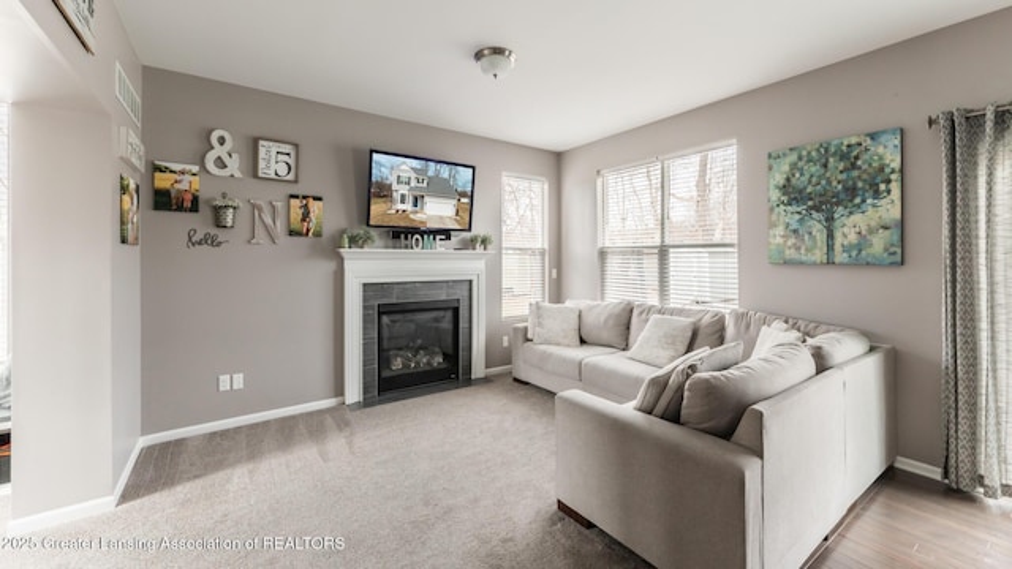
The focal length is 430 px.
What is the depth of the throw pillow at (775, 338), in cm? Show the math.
Edges: (749, 357), (804, 338)
True size ≈ 39.2 cm
Size in pixels = √((804 - 749)² + (357 - 338)²) = 58 px
Distance = focal length × true size / size in pixels = 430 × 39.2 / 58 = 290.6 cm
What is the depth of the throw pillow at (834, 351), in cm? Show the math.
Edges: (813, 357), (867, 337)
True size ≈ 32.4 cm
Size in pixels = √((867 - 813)² + (357 - 337)²) = 58 px
Distance = focal length × true size / size in pixels = 430 × 32.4 / 58 = 240.2 cm
